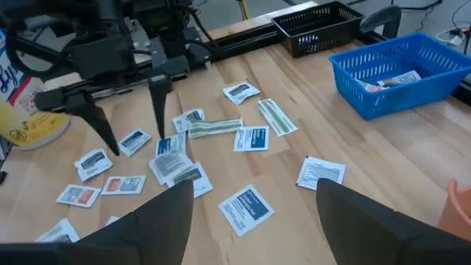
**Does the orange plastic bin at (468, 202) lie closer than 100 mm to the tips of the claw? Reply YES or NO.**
NO

